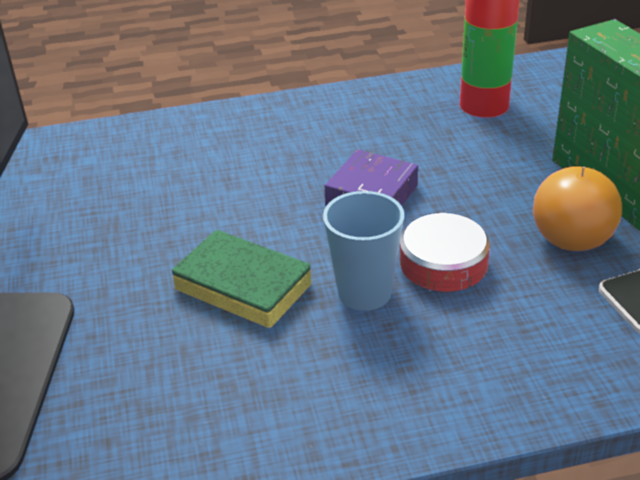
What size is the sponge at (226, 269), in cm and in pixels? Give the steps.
Actual size ≈ 11.6 cm
Edges: (188, 254), (296, 298)
Size in the image = √((296 - 188)² + (298 - 254)²) = 117 px
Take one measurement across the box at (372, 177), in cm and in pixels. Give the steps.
Actual size ≈ 9.1 cm
Edges: (332, 177), (417, 177)
Size in the image = 417 - 332 = 85 px
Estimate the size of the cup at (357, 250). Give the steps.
Actual size ≈ 10.7 cm
Edges: (348, 306), (367, 191)
Size in the image = √((367 - 348)² + (306 - 191)²) = 117 px
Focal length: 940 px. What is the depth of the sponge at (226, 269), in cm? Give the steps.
Distance from the camera = focal length × actual size / size in the image = 940 × 11.6 / 117 = 93.2 cm
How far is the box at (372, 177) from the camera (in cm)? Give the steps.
Distance from the camera = focal length × actual size / size in the image = 940 × 9.1 / 85 = 100.6 cm
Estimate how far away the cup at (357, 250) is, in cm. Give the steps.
Distance from the camera = focal length × actual size / size in the image = 940 × 10.7 / 117 = 86.0 cm
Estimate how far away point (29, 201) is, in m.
1.028
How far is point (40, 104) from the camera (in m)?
2.971
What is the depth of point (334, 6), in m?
3.453
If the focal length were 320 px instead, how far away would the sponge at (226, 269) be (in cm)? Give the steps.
Distance from the camera = focal length × actual size / size in the image = 320 × 11.6 / 117 = 31.7 cm
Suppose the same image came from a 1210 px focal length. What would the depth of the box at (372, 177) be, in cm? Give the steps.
Distance from the camera = focal length × actual size / size in the image = 1210 × 9.1 / 85 = 129.5 cm
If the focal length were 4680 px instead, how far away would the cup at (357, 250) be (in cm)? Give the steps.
Distance from the camera = focal length × actual size / size in the image = 4680 × 10.7 / 117 = 428.0 cm
